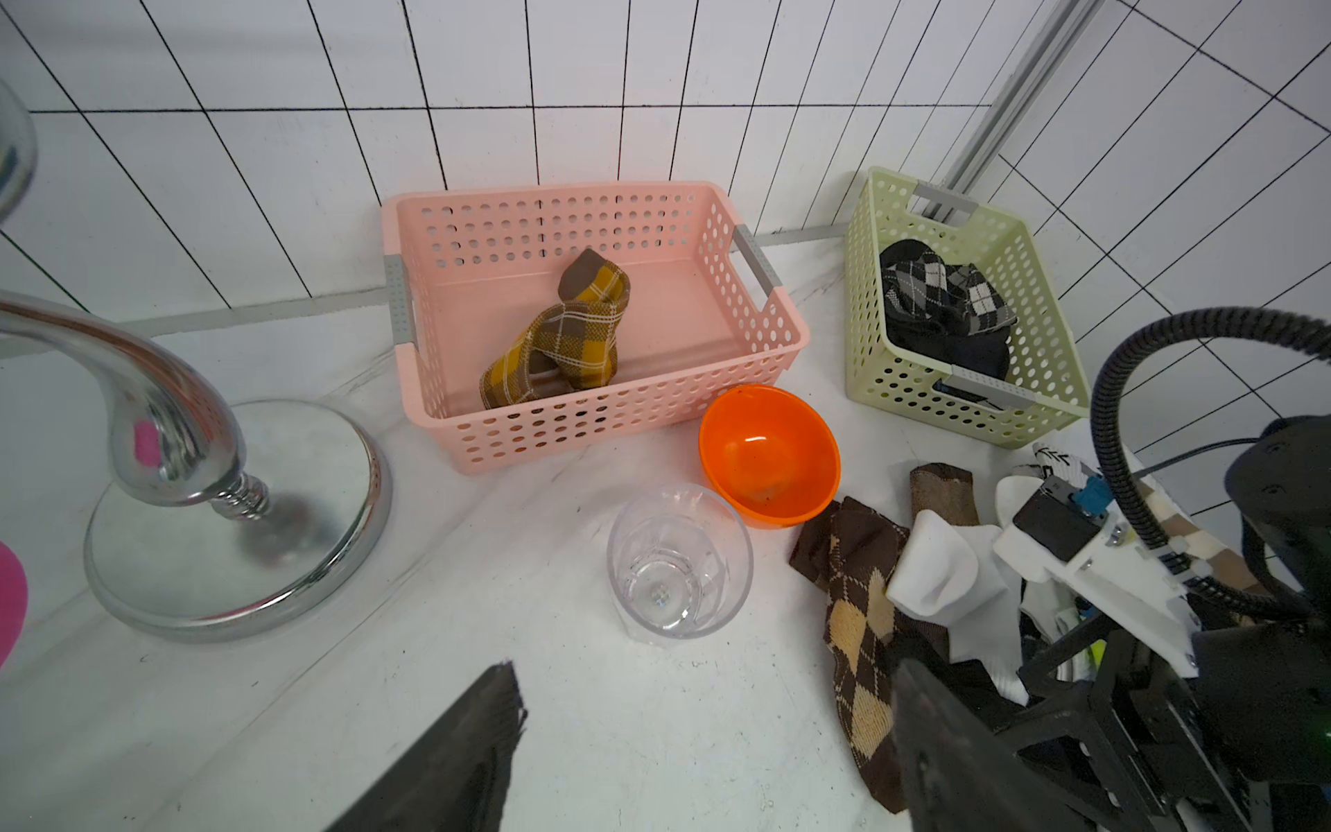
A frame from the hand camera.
The physical width of the pink basket at column 478, row 249 comes out to 29 centimeters.
The distance between the camera and the pink basket at column 478, row 249 comes out to 42 centimeters.
